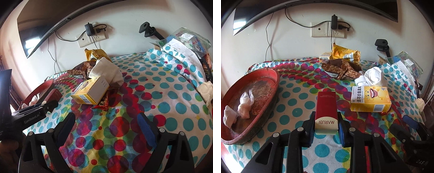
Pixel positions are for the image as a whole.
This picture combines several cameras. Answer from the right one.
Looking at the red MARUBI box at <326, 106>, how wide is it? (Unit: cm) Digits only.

2.8

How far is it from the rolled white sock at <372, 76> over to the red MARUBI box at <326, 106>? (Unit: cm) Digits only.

14.2

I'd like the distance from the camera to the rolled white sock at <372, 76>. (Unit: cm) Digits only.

17.2

